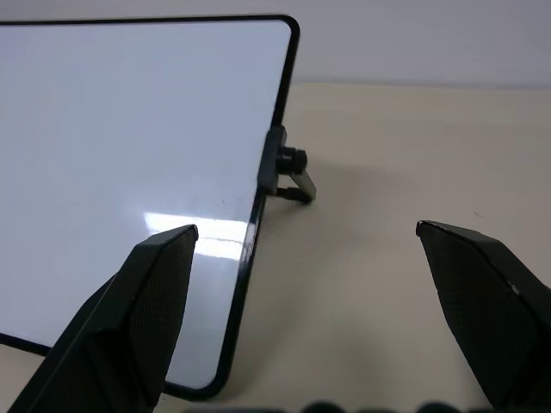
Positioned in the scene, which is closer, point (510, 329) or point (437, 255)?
point (510, 329)

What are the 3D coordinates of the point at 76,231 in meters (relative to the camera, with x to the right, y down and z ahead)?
(-0.104, 0.014, 0.180)

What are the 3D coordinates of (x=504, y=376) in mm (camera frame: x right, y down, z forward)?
(47, 34, 67)

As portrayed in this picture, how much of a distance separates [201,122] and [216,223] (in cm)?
5.9

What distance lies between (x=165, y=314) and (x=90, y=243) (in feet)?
0.398

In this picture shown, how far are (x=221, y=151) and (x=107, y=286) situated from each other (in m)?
0.119

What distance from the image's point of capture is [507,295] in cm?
6.6

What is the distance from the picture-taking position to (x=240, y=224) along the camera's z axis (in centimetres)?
16.4

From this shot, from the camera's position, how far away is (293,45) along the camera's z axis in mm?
188

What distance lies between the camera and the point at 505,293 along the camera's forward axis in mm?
67

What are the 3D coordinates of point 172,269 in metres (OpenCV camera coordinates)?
(-0.024, 0.015, 0.082)

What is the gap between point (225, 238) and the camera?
0.536 feet

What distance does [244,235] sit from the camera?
162 mm

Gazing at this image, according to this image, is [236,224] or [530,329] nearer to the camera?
[530,329]

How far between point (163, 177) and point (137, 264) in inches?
4.54

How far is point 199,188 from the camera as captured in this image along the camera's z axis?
0.175m

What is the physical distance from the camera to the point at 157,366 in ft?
0.239

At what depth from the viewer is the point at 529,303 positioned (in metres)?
0.062

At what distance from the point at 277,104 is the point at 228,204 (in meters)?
0.059

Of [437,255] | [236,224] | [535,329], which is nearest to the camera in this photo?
[535,329]

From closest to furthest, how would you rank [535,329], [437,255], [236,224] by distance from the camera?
[535,329]
[437,255]
[236,224]

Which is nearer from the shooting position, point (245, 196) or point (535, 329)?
point (535, 329)

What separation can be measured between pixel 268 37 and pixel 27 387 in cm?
19.0
